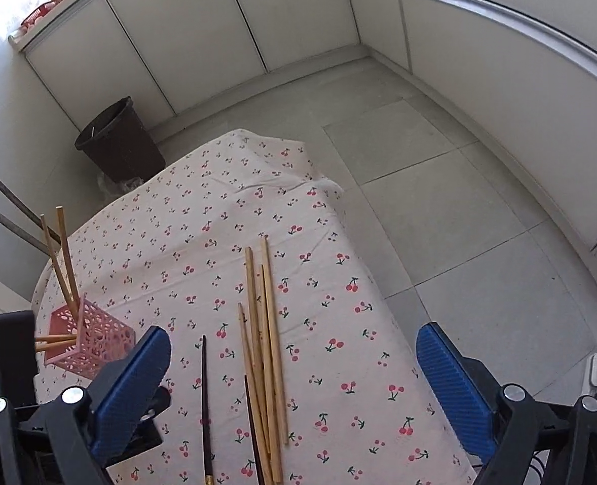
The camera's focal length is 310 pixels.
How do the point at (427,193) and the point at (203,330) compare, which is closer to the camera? The point at (203,330)
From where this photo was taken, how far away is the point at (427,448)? About 8.1 inches
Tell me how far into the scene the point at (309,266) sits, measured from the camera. About 13.7 inches
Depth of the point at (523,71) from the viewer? About 15.4 inches
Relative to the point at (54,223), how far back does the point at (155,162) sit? About 10.0 inches
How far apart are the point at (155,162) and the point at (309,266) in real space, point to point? About 36.1 inches
